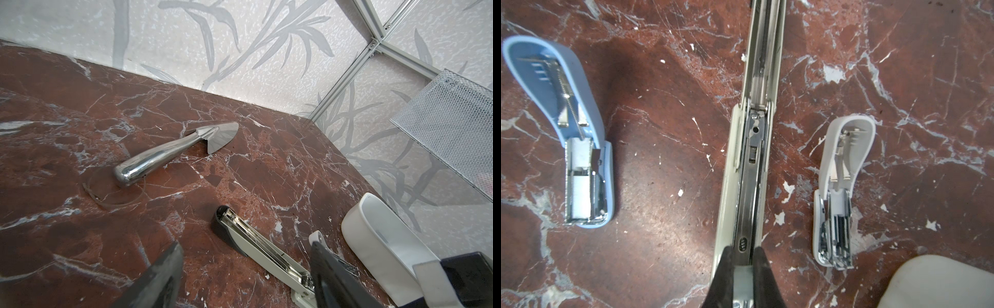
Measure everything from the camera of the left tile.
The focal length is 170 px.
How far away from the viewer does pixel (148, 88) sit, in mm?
That's 356 mm.
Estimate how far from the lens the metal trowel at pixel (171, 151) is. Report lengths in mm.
I'd say 243 mm.
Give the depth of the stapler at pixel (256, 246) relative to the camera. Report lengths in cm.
The camera is 21.5 cm from the stapler at pixel (256, 246).
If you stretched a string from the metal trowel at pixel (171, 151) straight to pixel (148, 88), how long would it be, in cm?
Approximately 19.3 cm.
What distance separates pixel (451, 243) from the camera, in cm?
Looks like 55.9 cm.
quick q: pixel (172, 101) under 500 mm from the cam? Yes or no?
Yes
